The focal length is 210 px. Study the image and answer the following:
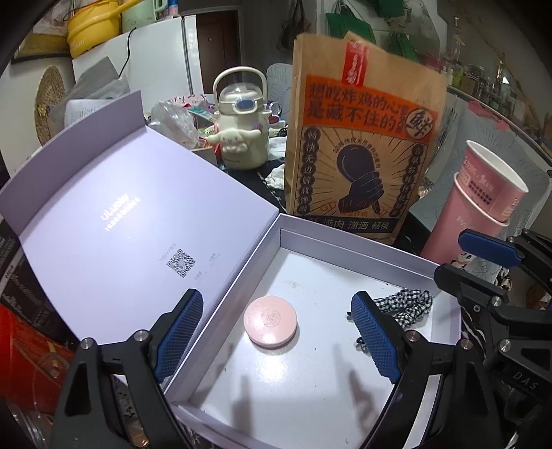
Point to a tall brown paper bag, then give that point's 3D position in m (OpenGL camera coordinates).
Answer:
[359, 144], at (0.079, 0.083, -0.175)

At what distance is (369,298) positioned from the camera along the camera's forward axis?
0.101 meters

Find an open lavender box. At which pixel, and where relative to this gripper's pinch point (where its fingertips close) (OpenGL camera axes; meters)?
[345,242], offset (0.076, 0.026, -0.088)

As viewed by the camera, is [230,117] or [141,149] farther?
[230,117]

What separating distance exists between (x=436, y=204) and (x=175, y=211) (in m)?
0.799

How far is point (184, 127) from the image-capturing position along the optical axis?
0.288 metres

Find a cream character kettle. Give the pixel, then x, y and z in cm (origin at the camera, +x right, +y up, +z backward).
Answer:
(241, 121), at (-5.5, 18.5, -31.2)

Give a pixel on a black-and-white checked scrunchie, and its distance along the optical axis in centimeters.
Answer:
(407, 304), 18.6 centimeters

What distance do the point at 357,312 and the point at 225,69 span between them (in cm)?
391.5

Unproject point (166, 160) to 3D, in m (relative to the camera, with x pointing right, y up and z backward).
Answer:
(-0.123, 0.083, -0.205)

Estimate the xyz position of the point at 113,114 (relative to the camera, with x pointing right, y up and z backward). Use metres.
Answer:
(-0.191, 0.141, -0.166)

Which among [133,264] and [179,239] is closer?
[133,264]

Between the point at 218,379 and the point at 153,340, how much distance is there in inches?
5.32

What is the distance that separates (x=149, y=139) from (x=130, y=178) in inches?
2.76

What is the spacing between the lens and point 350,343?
0.185 metres

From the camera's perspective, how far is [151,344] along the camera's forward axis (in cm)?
6.4

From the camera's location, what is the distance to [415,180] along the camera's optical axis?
193 mm

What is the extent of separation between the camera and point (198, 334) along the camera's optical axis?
0.466ft

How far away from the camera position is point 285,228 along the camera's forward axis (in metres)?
0.243

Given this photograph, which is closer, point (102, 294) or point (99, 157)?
point (102, 294)

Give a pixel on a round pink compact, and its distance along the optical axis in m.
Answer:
[270, 320], 0.184 m

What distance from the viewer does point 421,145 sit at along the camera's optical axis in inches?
6.45
